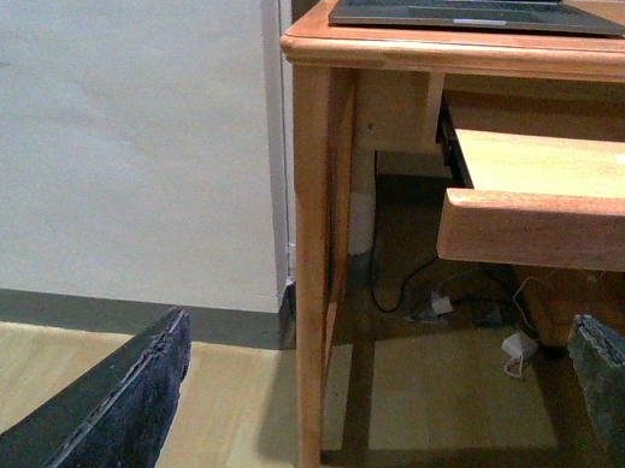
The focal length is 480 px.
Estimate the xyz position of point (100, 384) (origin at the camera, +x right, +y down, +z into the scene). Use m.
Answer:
(-0.033, 0.023, 0.076)

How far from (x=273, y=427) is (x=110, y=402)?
91.0cm

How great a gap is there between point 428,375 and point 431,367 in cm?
2.6

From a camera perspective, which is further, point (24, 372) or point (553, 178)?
point (24, 372)

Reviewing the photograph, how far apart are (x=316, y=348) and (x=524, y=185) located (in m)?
0.408

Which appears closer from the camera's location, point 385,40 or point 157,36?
point 385,40

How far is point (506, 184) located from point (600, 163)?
10.9cm

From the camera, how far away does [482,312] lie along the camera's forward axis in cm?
118.8

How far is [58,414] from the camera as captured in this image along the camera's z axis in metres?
0.070

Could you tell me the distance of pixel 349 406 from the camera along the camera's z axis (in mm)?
956

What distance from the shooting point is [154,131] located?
2.708ft

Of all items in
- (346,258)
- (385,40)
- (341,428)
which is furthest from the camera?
(346,258)

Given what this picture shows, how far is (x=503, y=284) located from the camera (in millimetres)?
1281

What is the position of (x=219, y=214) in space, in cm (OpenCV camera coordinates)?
(-17.1, -3.6, 90.2)

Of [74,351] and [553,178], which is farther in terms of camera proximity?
[74,351]

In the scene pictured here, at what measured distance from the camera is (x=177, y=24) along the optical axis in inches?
28.64

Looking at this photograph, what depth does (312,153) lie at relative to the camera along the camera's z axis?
50.7cm

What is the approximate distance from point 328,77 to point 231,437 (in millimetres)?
706

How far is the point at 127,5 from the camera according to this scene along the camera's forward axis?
72.1cm

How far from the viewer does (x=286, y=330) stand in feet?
3.535

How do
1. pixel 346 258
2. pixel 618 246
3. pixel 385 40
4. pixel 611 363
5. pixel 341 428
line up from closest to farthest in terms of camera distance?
1. pixel 611 363
2. pixel 618 246
3. pixel 385 40
4. pixel 341 428
5. pixel 346 258

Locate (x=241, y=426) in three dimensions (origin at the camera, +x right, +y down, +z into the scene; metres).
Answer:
(-0.134, 0.365, 0.919)

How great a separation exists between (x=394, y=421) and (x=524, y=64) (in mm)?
728
